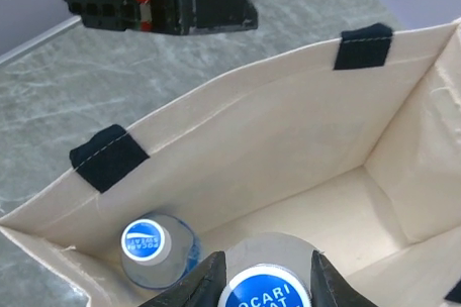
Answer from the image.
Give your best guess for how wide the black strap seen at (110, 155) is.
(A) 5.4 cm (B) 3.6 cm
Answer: B
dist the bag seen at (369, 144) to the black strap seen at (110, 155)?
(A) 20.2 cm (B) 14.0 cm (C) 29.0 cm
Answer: C
